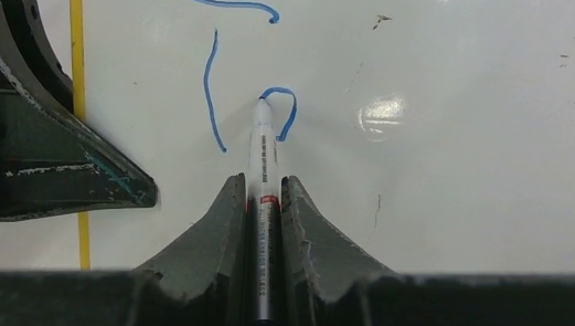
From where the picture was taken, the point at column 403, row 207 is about 8.0 inches away.
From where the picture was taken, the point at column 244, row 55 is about 7.8 inches away.
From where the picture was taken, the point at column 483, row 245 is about 7.8 inches away.
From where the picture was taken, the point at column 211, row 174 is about 9.2 inches away.
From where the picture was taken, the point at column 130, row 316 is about 1.5 inches away.
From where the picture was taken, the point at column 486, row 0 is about 6.3 inches away.
